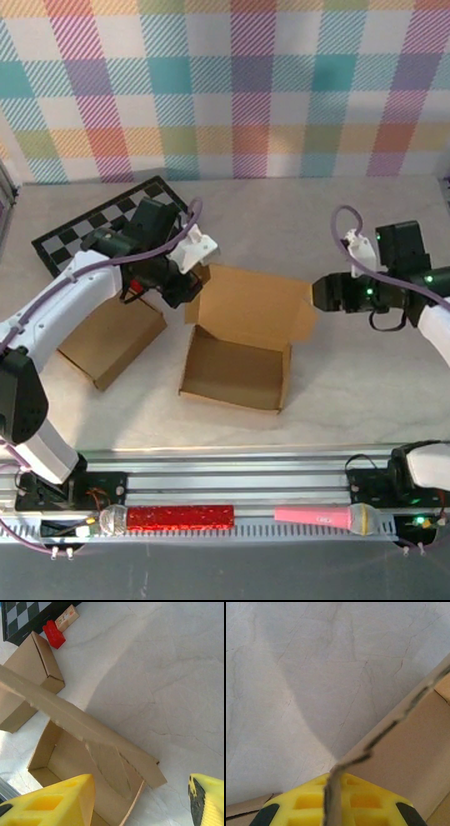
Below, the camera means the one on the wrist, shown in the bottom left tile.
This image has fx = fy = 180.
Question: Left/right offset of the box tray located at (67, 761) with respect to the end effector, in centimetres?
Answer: left by 13.9

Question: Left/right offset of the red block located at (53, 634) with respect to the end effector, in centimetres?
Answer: left by 19.7

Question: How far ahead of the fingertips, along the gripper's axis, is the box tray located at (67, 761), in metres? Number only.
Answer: 0.211

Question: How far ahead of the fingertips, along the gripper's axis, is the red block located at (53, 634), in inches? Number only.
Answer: 15.2

